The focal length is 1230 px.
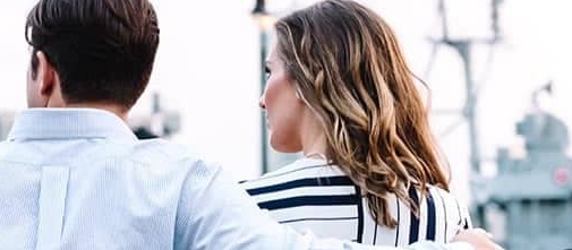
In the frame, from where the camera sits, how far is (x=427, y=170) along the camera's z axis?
288cm

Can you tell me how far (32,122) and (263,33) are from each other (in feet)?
38.1

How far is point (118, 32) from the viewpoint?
246 cm

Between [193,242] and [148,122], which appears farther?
[148,122]

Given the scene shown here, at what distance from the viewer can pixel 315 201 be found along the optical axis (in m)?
2.73

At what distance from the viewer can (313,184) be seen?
8.99 ft

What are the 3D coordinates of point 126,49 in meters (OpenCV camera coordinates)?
(-0.32, -0.15, 2.50)

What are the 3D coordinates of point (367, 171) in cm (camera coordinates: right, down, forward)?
(18, 10, 272)

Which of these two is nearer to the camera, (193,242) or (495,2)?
(193,242)

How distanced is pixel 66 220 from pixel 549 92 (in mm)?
31262

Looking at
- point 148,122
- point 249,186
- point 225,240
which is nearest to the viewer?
point 225,240

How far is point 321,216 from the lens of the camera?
2.71m

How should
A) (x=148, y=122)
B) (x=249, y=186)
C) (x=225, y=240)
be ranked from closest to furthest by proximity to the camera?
(x=225, y=240) → (x=249, y=186) → (x=148, y=122)

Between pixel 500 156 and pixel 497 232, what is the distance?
6.72ft

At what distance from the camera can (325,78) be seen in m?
2.85

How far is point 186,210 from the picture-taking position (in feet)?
7.90

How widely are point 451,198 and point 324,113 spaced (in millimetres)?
378

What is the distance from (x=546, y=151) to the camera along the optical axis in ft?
108

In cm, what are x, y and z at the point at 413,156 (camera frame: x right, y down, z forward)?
(30, 7, 284)

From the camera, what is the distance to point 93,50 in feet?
8.14

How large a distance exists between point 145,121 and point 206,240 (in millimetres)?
29366

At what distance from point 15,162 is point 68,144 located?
109 mm

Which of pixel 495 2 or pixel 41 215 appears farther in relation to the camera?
pixel 495 2
